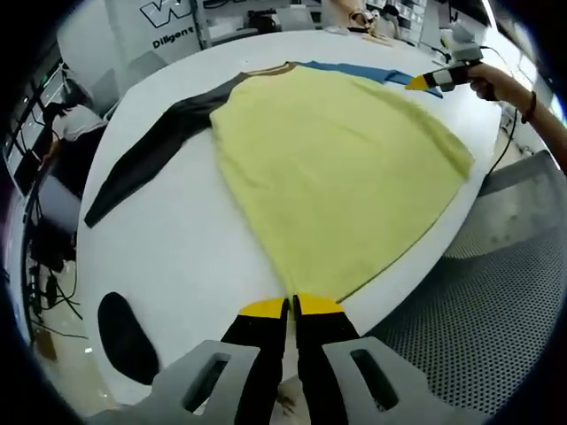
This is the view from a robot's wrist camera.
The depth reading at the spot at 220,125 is 22cm.
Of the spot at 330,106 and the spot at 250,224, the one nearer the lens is the spot at 250,224.
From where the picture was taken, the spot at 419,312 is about 11cm away.
